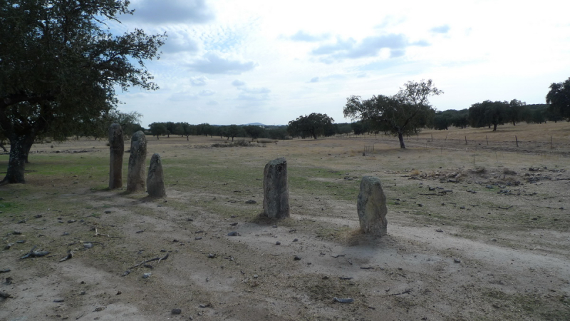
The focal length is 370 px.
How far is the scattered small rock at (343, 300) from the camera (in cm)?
527.0
